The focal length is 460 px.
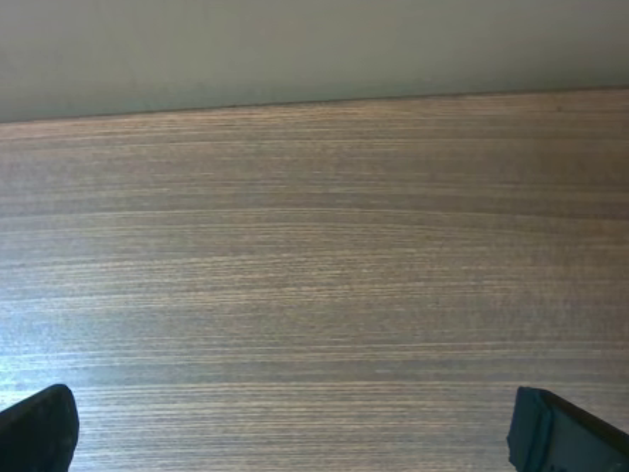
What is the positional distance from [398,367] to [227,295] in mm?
131

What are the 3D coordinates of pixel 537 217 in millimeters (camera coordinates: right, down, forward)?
(172, -14, 359)

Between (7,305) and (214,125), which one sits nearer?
(7,305)

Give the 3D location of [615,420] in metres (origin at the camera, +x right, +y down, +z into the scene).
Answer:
(0.194, 0.119, 0.298)

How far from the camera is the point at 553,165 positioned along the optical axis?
379 millimetres

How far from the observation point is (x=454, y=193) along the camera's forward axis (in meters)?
0.37

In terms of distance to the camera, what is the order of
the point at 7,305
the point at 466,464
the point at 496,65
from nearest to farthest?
the point at 466,464 < the point at 7,305 < the point at 496,65

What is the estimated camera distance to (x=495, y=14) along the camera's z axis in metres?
0.35

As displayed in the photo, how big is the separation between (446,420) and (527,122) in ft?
0.84

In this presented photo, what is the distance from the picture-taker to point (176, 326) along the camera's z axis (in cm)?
32.6

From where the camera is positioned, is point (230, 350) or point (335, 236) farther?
point (335, 236)

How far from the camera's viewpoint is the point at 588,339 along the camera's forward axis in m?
0.32

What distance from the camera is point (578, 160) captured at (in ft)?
1.25

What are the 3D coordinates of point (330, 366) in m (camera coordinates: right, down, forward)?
(0.011, 0.089, 0.313)

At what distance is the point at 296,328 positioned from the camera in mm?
324

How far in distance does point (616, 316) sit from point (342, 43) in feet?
0.94

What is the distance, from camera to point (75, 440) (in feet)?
0.31

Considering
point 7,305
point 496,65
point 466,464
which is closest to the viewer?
point 466,464

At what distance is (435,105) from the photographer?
40.5 cm

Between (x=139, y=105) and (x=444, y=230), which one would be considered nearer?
(x=444, y=230)

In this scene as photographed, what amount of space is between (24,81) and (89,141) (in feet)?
0.23

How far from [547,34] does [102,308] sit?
40.5 cm

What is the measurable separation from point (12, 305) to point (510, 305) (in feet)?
1.20
